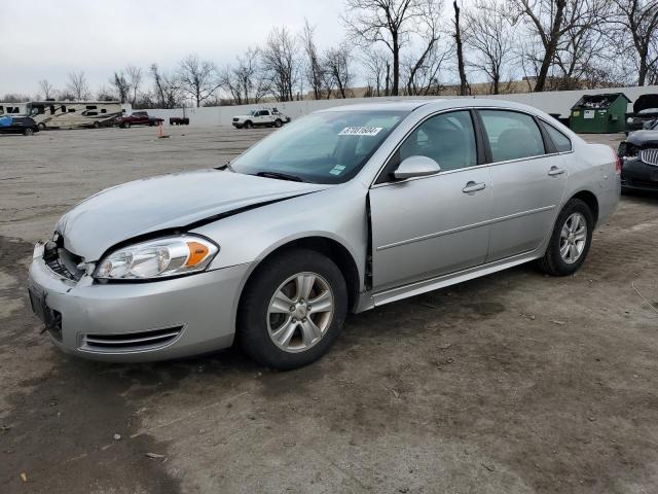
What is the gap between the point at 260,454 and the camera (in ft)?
8.09

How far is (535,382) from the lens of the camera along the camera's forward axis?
3.08 meters

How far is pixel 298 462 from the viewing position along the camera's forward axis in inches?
94.8

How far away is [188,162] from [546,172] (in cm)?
1348

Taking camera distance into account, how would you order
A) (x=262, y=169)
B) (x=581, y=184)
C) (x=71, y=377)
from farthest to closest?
(x=581, y=184)
(x=262, y=169)
(x=71, y=377)

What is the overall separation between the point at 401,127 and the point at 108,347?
2231 mm

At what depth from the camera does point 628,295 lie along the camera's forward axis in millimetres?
4414

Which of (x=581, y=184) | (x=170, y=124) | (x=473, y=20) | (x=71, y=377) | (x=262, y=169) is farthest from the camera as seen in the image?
(x=170, y=124)

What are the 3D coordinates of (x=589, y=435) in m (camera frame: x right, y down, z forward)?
(1.22, 0.88, 2.59)

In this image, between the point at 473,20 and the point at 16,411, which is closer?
the point at 16,411

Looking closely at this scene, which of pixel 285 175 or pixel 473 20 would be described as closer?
pixel 285 175

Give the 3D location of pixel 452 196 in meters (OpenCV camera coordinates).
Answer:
(0.84, -0.34, 3.75)

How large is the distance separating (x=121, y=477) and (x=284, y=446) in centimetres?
70

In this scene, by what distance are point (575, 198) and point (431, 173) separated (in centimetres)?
198

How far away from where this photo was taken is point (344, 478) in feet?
7.57

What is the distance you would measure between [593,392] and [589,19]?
38490mm

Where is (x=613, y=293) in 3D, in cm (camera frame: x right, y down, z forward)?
(230, 38, 447)

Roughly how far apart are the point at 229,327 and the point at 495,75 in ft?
171

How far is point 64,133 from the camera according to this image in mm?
45375

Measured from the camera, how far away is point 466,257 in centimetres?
396

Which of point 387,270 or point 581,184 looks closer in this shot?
point 387,270

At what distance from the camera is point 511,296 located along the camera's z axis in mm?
4406

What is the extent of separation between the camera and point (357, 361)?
131 inches
